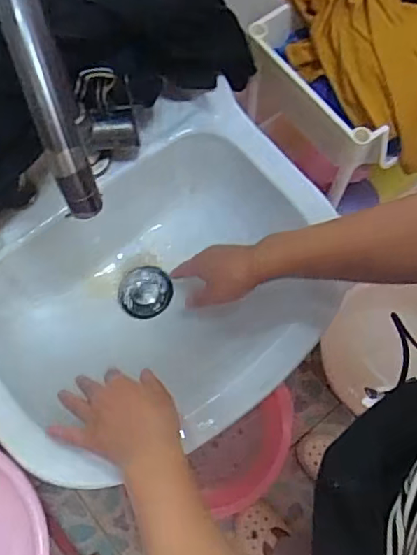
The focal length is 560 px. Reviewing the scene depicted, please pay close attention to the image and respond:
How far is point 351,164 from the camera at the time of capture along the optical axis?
741 millimetres

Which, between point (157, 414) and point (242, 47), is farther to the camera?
point (242, 47)

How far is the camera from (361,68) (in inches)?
26.57

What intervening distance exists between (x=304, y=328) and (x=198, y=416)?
153 millimetres

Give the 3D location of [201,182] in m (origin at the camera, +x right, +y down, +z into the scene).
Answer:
(-0.010, -0.124, 0.730)

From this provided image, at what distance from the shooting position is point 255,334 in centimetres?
65.7

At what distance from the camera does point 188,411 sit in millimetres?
592

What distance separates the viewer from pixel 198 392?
61.2cm

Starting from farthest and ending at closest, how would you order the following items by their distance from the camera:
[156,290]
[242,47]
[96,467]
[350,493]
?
[156,290] > [242,47] > [96,467] > [350,493]

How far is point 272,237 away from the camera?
57.6cm

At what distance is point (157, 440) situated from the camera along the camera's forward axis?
467mm

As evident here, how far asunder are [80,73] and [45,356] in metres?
0.32

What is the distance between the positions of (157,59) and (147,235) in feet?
0.81

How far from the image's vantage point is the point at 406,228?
0.47m

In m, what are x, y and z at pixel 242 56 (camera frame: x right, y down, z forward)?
(0.041, -0.267, 0.680)

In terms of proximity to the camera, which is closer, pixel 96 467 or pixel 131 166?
pixel 96 467

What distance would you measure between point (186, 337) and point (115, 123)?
0.886 ft

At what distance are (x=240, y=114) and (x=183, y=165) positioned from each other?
0.311 ft

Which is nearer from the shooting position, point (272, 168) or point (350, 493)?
point (350, 493)

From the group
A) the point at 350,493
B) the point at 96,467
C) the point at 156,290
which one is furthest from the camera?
the point at 156,290

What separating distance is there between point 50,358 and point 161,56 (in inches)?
14.29

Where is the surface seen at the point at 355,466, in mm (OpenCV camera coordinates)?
(127, 163, 479)

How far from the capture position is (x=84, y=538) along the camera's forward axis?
130.4cm
